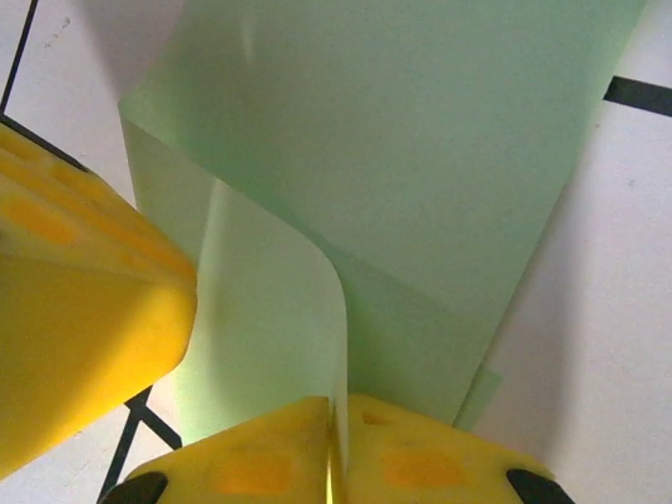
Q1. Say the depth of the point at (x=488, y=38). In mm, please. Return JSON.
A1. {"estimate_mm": 86}

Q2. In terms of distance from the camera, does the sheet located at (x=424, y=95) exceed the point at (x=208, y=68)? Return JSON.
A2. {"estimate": false}

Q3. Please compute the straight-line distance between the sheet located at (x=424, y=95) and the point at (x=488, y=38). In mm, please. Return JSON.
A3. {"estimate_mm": 14}

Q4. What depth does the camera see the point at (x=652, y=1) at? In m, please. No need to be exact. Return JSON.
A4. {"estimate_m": 0.07}

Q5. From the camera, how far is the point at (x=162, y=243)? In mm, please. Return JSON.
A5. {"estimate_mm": 92}

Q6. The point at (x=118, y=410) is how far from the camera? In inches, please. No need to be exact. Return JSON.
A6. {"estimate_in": 5}

